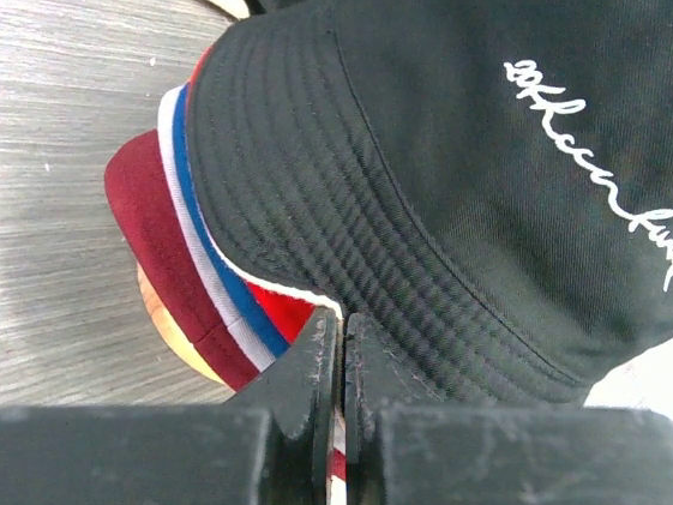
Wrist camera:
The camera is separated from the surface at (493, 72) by 0.14 meters.
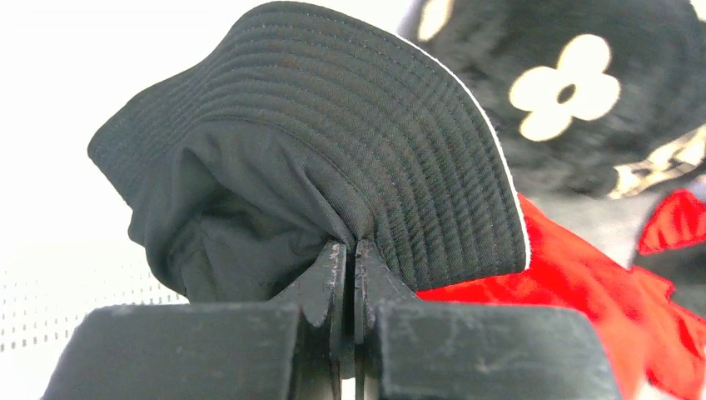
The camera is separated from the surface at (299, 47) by 0.15 meters.
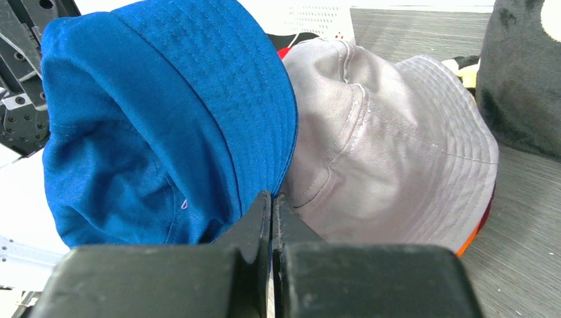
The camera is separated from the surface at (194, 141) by 0.15 meters.
